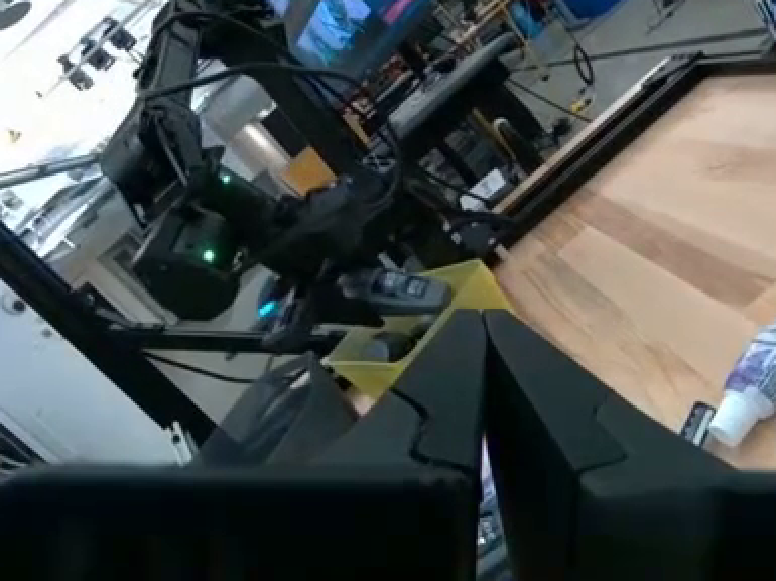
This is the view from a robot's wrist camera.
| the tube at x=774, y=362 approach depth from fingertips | 182 mm |
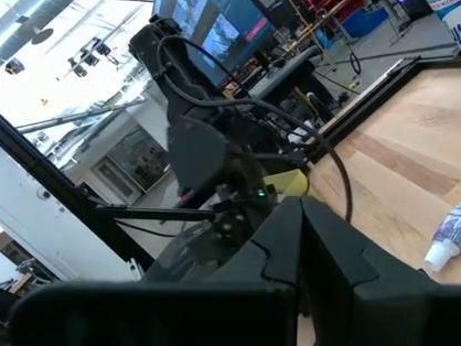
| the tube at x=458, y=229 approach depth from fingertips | 179 mm |
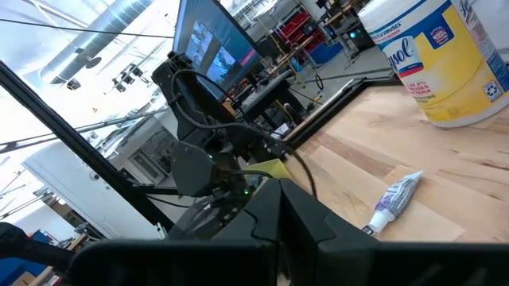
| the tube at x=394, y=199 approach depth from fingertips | 181 mm |
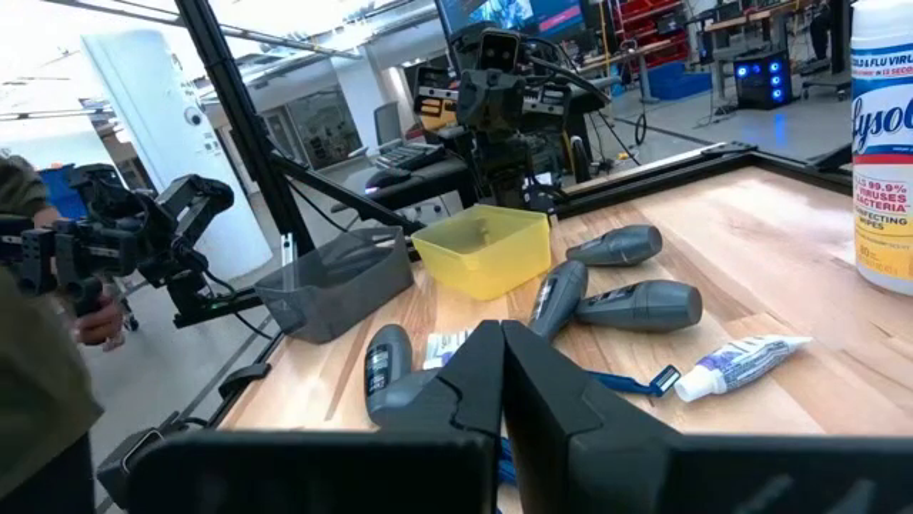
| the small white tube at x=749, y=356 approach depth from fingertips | 179 mm |
